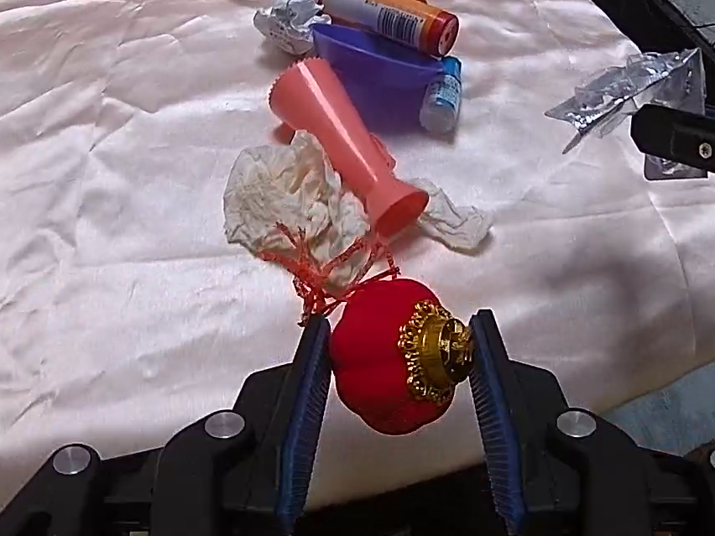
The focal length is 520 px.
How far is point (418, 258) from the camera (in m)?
0.22
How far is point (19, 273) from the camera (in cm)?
17.9
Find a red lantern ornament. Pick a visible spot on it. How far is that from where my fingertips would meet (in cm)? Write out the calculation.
Where the fingertips would meet: at (401, 333), depth ≈ 13.1 cm
Red lantern ornament: at (389, 367), depth ≈ 11.7 cm
Ahead = object depth − fingertip depth = 11.7 − 13.1 = -1.4 cm
Right of the fingertips ≈ -0.3 cm
Down from the fingertips ≈ 0.5 cm
Total distance = √(ahead² + right² + down²) = √((-1.4)² + (-0.3)² + 0.5²) = 1.5 cm
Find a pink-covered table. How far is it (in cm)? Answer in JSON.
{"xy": [83, 177], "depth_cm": 21.7}
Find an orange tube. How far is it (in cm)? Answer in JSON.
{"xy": [385, 13], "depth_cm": 28.7}
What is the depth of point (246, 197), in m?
0.21
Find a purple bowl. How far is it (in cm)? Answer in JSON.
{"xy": [377, 64], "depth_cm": 24.2}
